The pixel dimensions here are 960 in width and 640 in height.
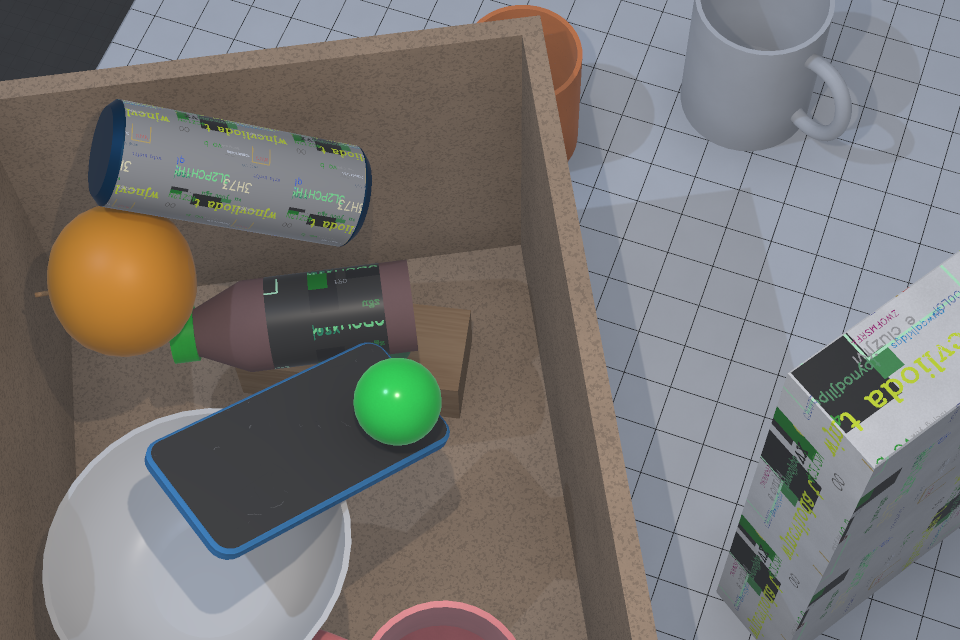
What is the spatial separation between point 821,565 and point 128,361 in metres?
0.447

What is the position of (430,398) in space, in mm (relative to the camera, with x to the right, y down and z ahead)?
(-24, 38, 841)

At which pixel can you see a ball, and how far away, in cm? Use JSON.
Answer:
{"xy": [397, 401], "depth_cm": 83.3}

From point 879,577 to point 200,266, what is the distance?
1.423 feet

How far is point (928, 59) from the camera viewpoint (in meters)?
1.146

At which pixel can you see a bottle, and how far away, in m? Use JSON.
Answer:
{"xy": [302, 318], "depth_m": 0.906}

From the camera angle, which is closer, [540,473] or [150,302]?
[150,302]

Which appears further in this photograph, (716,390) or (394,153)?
(716,390)

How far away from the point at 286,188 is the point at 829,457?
301 millimetres

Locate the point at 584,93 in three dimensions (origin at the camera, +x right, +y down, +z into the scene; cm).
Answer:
(6.8, -14.7, 113.9)

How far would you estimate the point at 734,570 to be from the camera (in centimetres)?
93.5

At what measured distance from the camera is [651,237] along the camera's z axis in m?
1.090

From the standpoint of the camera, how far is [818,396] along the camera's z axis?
722 mm

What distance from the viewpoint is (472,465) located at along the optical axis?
1.018 m

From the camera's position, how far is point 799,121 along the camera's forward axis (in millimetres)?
1093

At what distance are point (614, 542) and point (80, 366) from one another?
41.8 centimetres

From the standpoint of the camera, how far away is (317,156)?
2.882 feet

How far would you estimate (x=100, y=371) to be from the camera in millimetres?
1050

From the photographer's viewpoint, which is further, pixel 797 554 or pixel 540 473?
pixel 540 473
